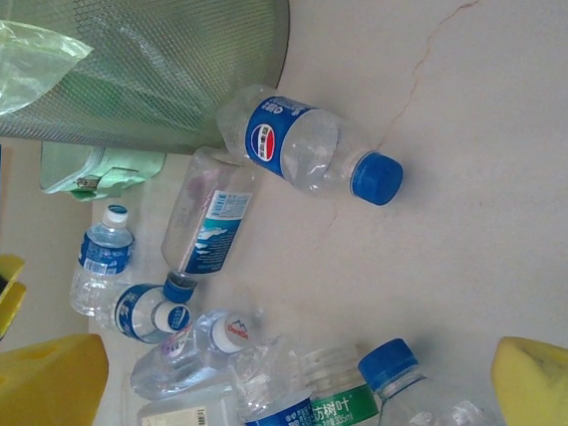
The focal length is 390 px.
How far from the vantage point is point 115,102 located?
0.28 metres

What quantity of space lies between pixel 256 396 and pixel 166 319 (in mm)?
162

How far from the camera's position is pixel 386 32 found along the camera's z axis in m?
0.28

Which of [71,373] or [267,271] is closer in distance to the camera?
[71,373]

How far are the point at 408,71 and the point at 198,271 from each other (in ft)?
0.81

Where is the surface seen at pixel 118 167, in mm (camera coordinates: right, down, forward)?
(-202, -55, 482)

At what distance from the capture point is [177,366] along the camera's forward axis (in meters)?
0.36

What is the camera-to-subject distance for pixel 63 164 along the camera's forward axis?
523 mm

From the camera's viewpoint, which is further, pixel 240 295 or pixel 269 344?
pixel 240 295

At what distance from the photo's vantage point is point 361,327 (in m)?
0.28

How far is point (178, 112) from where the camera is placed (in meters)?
0.32

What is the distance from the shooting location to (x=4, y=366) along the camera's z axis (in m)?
0.07

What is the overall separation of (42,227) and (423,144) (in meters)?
0.68

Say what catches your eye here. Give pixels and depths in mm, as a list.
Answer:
- blue-capped bottle (310, 145): 249 mm

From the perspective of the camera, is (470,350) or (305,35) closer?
(470,350)

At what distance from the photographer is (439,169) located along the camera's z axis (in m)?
0.24

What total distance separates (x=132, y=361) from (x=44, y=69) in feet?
1.45

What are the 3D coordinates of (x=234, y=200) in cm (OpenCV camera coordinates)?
(-4.3, -1.1, 34.9)
